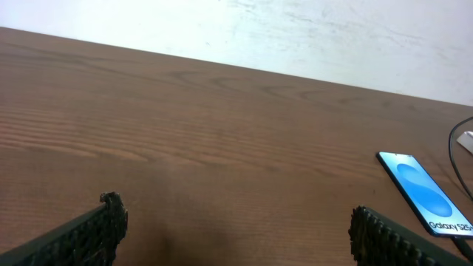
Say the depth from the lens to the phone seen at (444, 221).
327 millimetres
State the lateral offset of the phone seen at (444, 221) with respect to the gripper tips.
right by 284 millimetres
